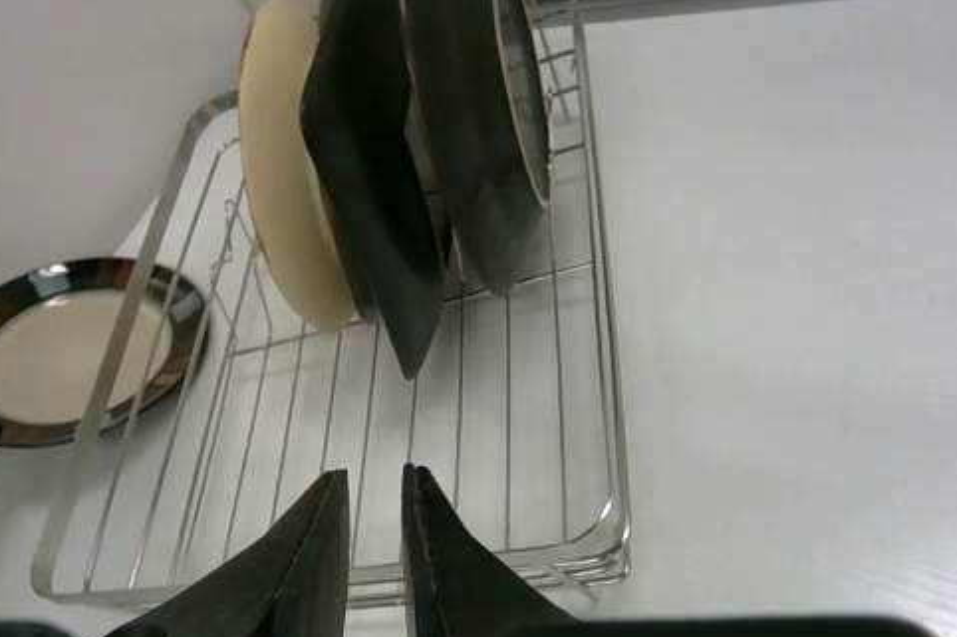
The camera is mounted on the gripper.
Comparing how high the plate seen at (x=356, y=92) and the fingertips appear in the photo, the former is higher.
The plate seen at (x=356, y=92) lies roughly 25.3 centimeters from the fingertips.
